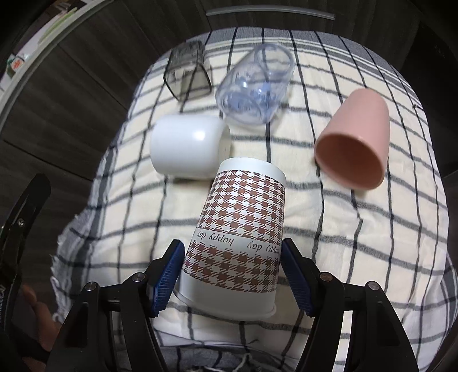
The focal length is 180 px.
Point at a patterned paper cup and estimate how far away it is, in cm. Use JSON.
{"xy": [229, 273], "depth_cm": 8.1}
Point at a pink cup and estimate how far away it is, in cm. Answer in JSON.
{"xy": [352, 147], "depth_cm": 14.6}
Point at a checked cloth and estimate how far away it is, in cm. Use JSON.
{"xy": [342, 219], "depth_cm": 15.7}
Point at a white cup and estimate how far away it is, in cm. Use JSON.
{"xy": [188, 146], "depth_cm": 14.4}
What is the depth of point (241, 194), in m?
0.099
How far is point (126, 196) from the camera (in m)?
0.218
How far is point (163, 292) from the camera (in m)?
0.072
